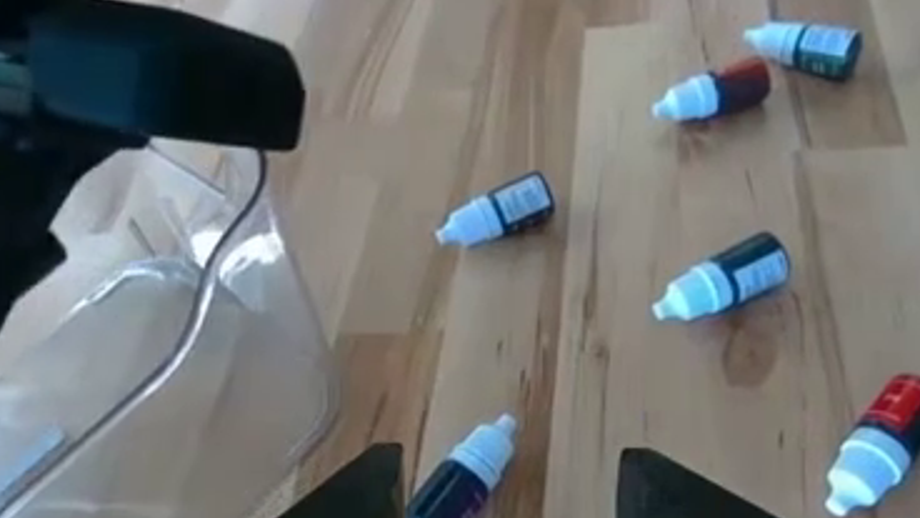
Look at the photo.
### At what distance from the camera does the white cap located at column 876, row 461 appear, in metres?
0.230 m

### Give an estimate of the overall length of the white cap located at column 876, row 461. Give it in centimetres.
2.6 cm

